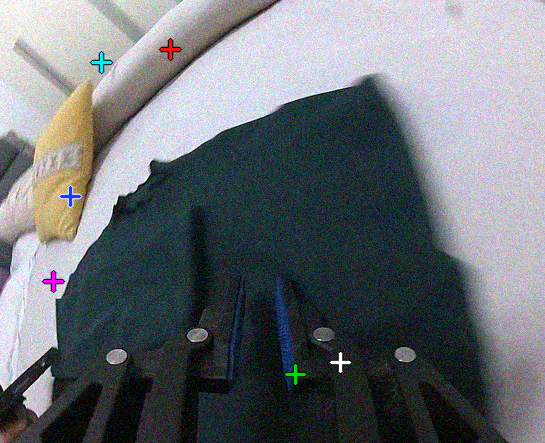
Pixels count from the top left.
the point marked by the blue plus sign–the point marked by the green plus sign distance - 30 inches
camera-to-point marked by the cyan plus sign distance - 62 inches
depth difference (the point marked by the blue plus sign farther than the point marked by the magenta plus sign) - 5 inches
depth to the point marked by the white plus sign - 3 inches
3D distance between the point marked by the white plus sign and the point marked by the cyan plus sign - 98 inches
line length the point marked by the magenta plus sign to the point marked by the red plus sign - 26 inches
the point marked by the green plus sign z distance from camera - 3 inches
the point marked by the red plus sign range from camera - 23 inches
